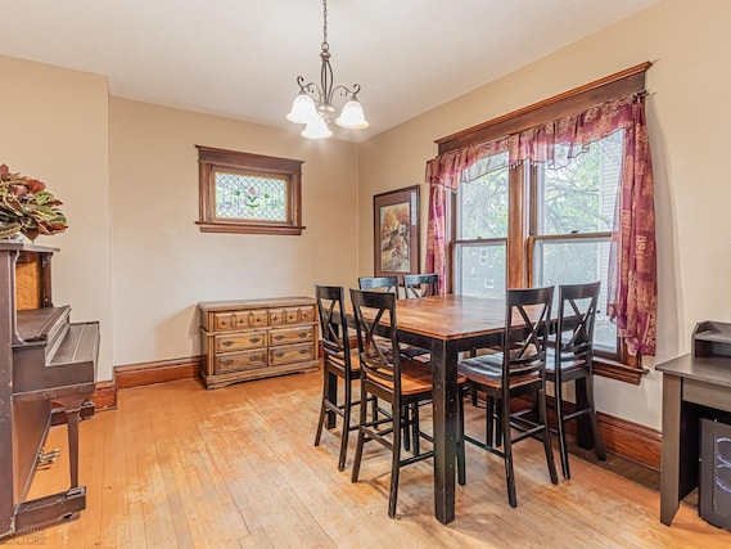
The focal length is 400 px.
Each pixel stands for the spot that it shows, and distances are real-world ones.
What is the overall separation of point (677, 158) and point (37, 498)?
12.6ft

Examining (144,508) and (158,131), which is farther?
(158,131)

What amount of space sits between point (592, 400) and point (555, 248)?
108cm

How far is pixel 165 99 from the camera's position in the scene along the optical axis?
384 centimetres

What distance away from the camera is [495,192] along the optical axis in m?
3.37

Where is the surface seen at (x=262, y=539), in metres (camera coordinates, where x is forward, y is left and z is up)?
(1.79, 0.45, -1.16)

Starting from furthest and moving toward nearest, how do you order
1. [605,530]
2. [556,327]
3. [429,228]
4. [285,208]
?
[285,208] > [429,228] > [556,327] > [605,530]

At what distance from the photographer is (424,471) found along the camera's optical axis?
2334 mm

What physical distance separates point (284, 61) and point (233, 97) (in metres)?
0.92

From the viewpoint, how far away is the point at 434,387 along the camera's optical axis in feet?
6.13

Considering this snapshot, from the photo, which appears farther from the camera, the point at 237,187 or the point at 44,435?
the point at 237,187

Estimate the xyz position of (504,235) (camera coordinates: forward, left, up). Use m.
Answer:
(3.27, -1.14, 0.32)

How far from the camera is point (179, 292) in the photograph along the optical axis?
414 cm

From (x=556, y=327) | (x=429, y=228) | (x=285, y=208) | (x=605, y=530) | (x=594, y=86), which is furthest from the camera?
(x=285, y=208)

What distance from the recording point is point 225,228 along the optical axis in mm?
4320

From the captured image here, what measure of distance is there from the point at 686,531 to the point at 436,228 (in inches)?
105

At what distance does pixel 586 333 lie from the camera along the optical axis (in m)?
2.31

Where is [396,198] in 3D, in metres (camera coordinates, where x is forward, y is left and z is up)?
(4.42, -0.34, 0.83)

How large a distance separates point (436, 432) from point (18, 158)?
3.56 metres

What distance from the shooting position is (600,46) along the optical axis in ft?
8.39

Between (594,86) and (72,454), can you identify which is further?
(594,86)

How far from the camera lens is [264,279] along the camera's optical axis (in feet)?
15.0

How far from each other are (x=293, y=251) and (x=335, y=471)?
2866mm
